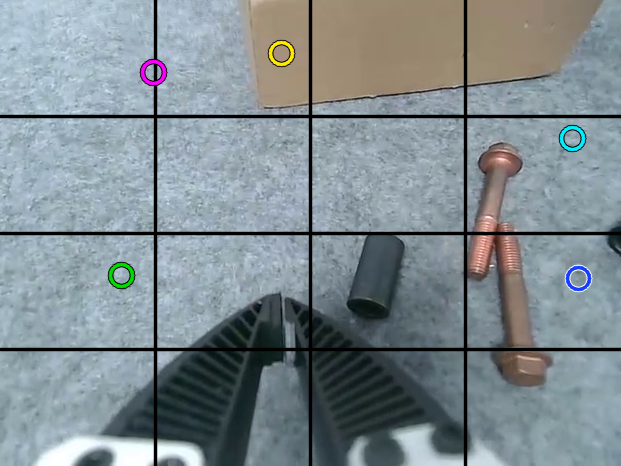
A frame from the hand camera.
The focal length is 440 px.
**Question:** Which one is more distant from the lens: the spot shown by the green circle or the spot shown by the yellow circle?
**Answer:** spot shown by the yellow circle

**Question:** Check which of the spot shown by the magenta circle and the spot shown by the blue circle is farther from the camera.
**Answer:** spot shown by the magenta circle

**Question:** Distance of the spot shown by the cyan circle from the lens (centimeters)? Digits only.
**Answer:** 24.6

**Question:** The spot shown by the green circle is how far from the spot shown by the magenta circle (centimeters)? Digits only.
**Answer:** 14.2

